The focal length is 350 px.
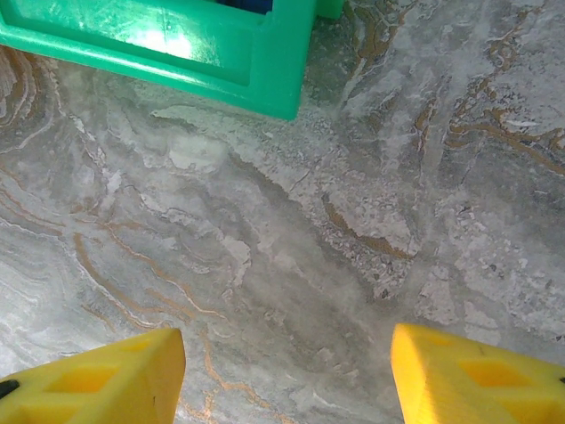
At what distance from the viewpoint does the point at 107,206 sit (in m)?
0.145

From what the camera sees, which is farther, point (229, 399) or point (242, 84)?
point (229, 399)

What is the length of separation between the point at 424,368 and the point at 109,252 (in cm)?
12.4

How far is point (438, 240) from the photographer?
125mm

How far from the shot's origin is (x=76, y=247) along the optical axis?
0.474 feet

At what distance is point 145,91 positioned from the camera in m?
0.149

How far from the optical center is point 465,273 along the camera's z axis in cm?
12.3

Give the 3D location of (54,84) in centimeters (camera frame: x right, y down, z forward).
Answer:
(-10.3, -5.8, 15.6)

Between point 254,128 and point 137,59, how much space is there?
0.157ft

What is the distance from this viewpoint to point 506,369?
2.70 inches

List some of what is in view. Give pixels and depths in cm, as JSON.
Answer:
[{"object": "green bin", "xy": [221, 60], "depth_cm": 10.6}]

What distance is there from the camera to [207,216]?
139mm

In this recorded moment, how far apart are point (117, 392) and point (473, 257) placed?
0.117 metres

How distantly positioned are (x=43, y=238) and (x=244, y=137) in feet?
0.315

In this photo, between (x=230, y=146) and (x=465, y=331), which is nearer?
(x=465, y=331)

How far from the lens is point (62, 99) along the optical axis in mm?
154

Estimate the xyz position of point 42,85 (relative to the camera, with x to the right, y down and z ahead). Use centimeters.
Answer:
(-10.9, -5.7, 15.7)

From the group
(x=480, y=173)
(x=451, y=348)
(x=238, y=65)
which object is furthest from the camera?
(x=480, y=173)
